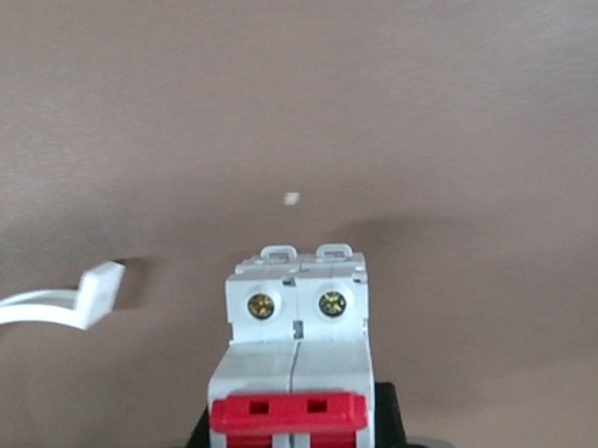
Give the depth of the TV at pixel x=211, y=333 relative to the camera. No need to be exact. This image doesn't seem to have a TV in it.
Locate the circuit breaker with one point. x=295, y=438
